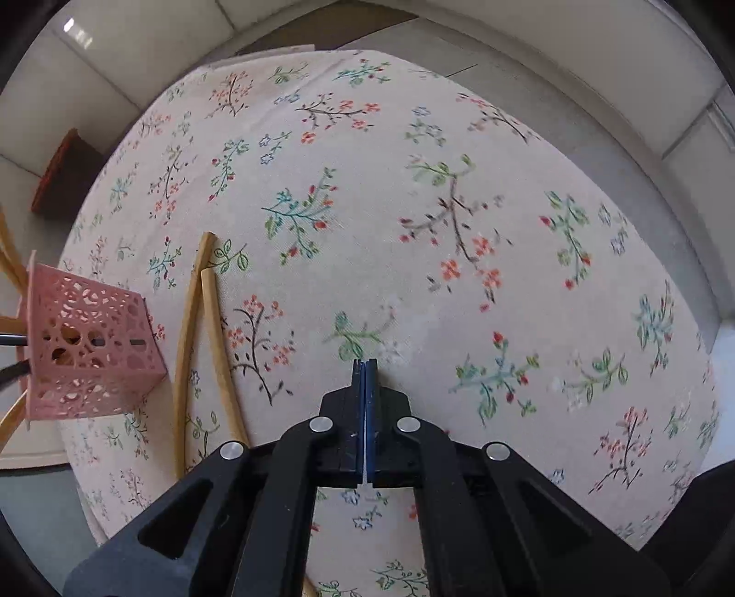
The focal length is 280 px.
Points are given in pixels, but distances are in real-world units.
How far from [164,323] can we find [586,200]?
0.893 feet

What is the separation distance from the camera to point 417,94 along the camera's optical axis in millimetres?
147

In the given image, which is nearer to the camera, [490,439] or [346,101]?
[490,439]

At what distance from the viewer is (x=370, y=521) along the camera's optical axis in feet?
0.37

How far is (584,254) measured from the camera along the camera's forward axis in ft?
0.38

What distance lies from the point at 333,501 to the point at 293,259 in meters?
0.13

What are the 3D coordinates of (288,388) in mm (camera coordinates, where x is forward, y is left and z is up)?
(130, 39, -43)

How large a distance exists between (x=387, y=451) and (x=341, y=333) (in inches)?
2.74

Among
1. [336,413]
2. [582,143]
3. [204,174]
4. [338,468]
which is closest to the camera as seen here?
[338,468]

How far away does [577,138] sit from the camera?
15.06 inches

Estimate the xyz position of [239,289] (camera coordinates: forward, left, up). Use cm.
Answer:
(14.4, 7.0, 0.6)

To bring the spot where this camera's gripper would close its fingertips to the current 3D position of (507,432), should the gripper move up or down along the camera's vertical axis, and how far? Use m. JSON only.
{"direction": "down", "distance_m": 0.026}

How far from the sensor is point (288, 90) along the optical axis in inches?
6.69

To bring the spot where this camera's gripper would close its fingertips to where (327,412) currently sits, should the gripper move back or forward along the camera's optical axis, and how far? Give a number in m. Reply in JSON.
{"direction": "back", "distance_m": 0.046}

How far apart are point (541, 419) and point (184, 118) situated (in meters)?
0.35

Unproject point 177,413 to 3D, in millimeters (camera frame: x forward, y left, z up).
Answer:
(135, 117, -69)

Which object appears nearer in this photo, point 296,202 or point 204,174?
point 296,202

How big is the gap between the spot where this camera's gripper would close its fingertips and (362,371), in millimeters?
21

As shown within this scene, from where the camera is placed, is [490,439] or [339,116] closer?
[490,439]

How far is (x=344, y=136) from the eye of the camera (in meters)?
0.15

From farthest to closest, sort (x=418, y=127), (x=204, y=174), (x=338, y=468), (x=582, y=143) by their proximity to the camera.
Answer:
1. (x=582, y=143)
2. (x=204, y=174)
3. (x=418, y=127)
4. (x=338, y=468)

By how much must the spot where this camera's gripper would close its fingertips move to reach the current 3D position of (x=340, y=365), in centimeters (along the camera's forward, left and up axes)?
(-0.2, 1.2, 0.5)

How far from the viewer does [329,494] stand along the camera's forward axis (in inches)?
4.63

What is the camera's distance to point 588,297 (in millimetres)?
111

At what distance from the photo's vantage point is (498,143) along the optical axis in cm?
13.3

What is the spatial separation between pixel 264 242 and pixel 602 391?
0.20 meters

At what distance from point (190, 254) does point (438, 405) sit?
0.17 m
